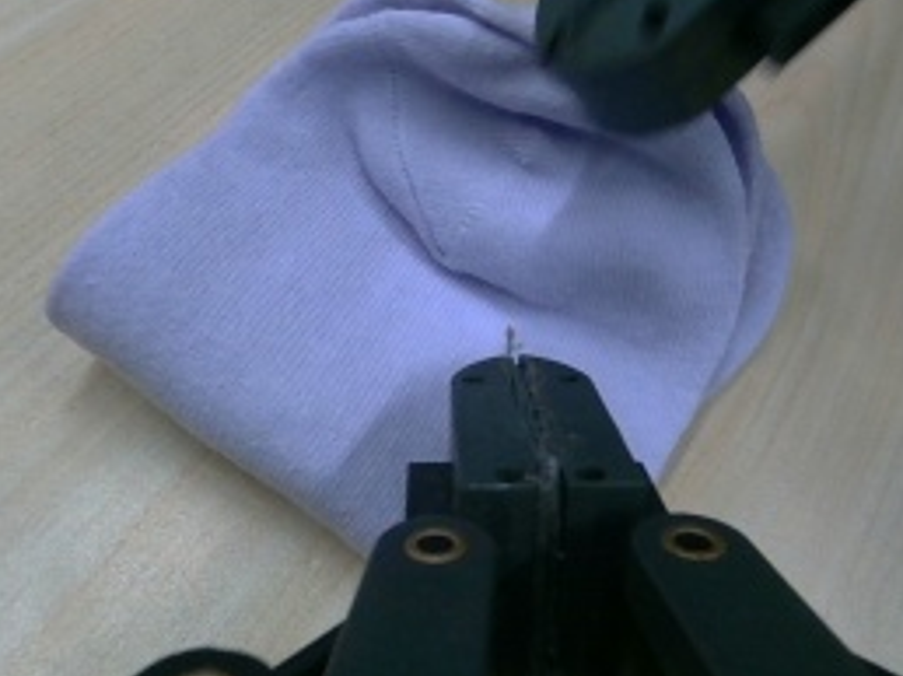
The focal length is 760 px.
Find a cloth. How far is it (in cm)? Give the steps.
Pixel: (414, 264)
Endpoints: (242, 99), (687, 427)
Size in pixels = √((687 - 242)² + (427 - 99)²) = 553 px
Real size ≈ 8.6 cm
Distance from the camera = focal length · real size / size in pixels = 760 · 8.6 / 553 = 11.8 cm
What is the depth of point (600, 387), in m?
0.113
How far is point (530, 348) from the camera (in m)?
0.114
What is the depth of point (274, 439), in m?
0.107
